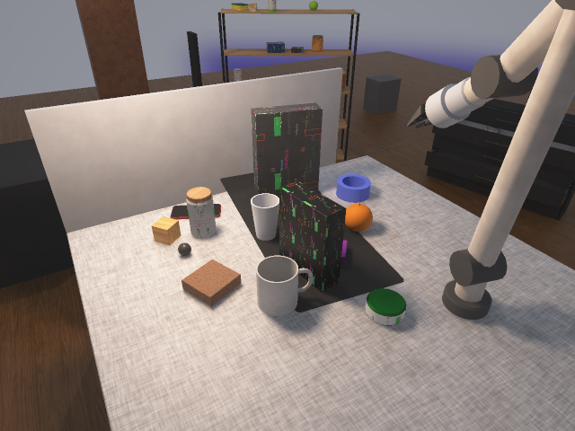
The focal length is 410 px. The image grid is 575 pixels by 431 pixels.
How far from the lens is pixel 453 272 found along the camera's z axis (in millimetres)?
885

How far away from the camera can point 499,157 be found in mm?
2476

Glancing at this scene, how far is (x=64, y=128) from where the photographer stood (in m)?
1.221

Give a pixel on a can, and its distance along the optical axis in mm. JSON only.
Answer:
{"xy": [385, 306], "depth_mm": 872}

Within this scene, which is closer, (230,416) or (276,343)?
(230,416)

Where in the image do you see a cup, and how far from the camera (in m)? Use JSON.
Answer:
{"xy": [265, 215], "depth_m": 1.074}

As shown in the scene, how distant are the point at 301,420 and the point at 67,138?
3.455 ft

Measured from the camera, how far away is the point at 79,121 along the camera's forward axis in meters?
1.233

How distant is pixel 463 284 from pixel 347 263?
28.8 cm

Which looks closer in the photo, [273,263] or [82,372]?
[273,263]

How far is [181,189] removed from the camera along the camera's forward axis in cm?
151.5

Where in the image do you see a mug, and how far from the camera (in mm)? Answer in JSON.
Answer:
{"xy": [278, 293], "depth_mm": 856}

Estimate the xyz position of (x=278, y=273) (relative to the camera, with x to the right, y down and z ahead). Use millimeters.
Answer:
(-20, 133, 942)

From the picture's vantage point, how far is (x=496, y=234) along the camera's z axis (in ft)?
2.557

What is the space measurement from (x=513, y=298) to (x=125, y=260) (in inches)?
37.34

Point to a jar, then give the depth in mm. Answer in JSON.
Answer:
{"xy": [201, 212], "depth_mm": 1085}

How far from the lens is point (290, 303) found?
2.911 feet

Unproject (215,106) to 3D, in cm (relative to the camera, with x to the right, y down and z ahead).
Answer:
(-25.3, -38.2, 143.0)

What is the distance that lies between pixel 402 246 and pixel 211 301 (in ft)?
1.754

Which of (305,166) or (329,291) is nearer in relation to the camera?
(329,291)

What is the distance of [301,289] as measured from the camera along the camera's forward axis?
925 mm
